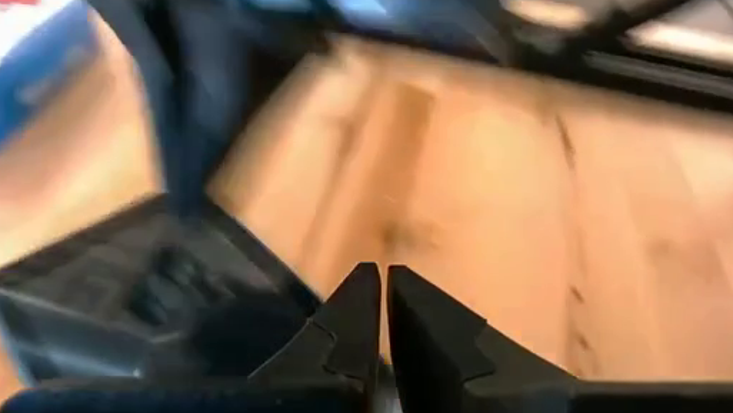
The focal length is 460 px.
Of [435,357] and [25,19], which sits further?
[25,19]

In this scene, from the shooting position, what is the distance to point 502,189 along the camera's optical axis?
11.74 inches

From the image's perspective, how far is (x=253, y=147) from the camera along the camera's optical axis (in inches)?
11.60

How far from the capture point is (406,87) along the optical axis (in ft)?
1.225

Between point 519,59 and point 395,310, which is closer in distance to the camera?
point 395,310

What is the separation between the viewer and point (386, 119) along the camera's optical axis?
338 millimetres

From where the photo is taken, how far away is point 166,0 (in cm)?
13.8

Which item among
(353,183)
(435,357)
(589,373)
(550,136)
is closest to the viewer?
(435,357)

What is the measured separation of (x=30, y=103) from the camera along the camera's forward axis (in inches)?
11.15

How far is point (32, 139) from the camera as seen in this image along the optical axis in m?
0.274

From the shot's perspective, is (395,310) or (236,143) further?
(236,143)

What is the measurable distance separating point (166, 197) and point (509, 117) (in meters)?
0.277

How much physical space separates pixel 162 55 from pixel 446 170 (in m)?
0.200

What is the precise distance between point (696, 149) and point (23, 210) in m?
0.457

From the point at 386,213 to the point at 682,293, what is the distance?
165 mm

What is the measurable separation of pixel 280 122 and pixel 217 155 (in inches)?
6.74

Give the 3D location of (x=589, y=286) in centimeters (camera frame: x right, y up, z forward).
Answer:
(11.7, -4.2, 25.0)

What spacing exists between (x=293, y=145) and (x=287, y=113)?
3.6 centimetres

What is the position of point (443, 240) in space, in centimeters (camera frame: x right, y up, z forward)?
(4.2, -1.9, 25.9)

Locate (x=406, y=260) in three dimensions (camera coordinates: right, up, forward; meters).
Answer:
(0.021, -0.028, 0.245)

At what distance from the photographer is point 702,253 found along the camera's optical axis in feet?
0.923

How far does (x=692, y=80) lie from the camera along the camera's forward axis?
0.404 metres

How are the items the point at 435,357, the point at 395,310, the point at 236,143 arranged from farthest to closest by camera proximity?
1. the point at 236,143
2. the point at 395,310
3. the point at 435,357
